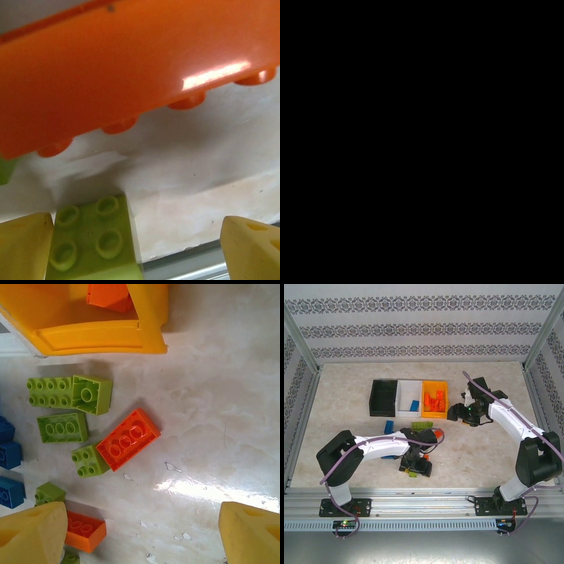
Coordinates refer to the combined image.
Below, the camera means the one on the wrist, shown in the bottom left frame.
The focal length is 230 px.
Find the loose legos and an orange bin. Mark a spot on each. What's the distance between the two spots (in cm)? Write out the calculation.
Loose legos: at (62, 427), depth ≈ 25.7 cm
Orange bin: at (101, 336), depth ≈ 17.1 cm
Gap across the image ≈ 9.0 cm
Depth gap = 25.7 − 17.1 = 8.6 cm
Distance = √(gap across the image² + depth gap²) = √(9.0² + 8.6²) = 12.4 cm
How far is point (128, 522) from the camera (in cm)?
25.4
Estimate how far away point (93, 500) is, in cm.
27.1
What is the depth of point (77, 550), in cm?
30.8
